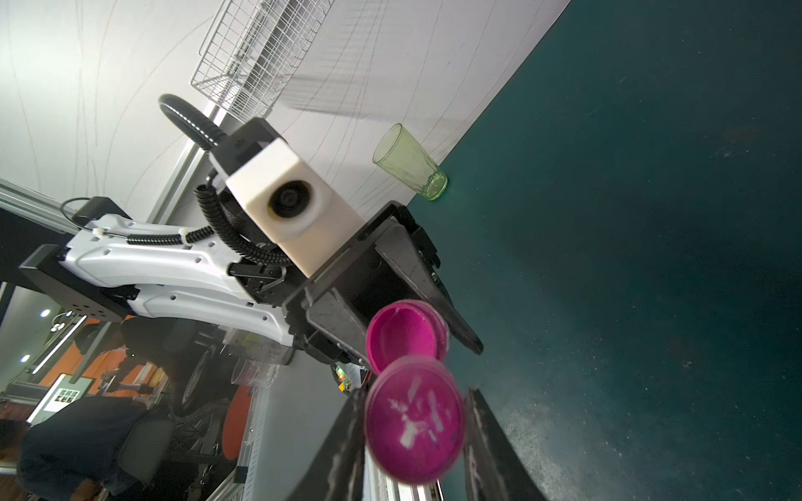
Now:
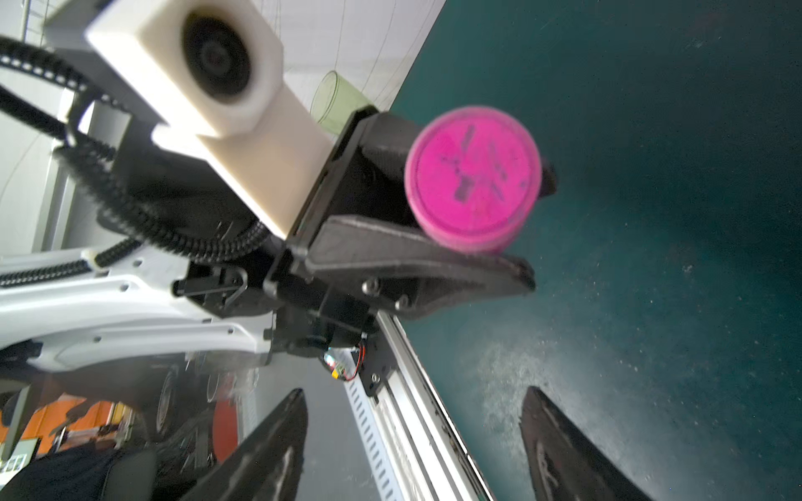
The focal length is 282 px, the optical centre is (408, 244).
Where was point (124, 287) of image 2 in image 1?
[198, 260]
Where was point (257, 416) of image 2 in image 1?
[265, 414]
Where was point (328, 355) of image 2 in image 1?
[339, 367]
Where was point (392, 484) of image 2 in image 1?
out of view
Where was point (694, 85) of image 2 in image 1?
[718, 190]
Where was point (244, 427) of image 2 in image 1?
[253, 419]
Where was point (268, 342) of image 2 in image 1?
[292, 336]
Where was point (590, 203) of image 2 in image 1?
[603, 280]
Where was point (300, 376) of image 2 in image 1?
[311, 382]
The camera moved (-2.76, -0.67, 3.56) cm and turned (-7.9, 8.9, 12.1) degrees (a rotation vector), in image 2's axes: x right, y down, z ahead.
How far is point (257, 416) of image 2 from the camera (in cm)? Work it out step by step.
Same point in image 1: (265, 414)
Lens distortion: small, but non-square pixels can throw off triangulation
Depth by eye ≈ 65.5 cm
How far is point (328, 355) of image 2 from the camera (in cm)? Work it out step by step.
Same point in image 1: (339, 367)
Lens distortion: small, but non-square pixels can throw off triangulation
Depth by eye ≈ 46.6 cm
